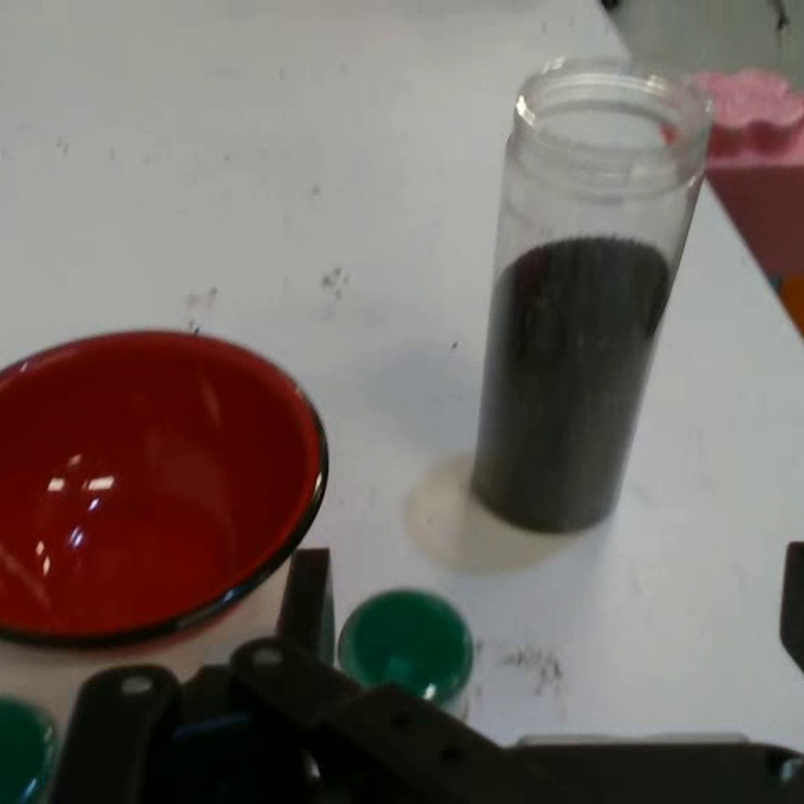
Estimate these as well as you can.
length (the jar at [592, 344]): 18.8 centimetres.
the jar at [592, 344] real width: 5.9 centimetres.
more distant: the red bowl at [119, 484] or the jar at [592, 344]: The red bowl.
Distance (the red bowl at [119, 484], the jar at [592, 344]): 20.9 centimetres.
